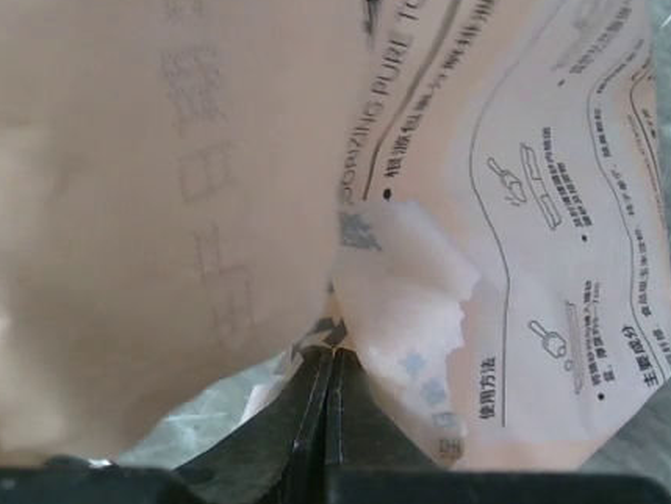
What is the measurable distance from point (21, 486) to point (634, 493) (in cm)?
3.4

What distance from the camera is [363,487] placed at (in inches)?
1.30

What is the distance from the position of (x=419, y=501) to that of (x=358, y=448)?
5.4cm

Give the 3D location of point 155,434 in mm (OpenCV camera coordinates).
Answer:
(-95, 96, 322)

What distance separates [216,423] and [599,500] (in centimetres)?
29.6

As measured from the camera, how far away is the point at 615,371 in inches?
7.08

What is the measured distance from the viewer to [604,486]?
0.106ft

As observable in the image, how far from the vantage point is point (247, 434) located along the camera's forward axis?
0.09 m

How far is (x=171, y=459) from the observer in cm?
32.0

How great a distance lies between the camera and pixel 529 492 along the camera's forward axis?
0.03m

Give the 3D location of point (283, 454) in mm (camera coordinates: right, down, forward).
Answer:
(-7, 28, 83)

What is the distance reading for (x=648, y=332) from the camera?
0.18 metres

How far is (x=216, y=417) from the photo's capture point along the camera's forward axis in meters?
0.31

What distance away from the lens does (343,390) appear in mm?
110

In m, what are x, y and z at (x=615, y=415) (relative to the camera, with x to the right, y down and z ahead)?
(0.083, 0.049, 0.177)
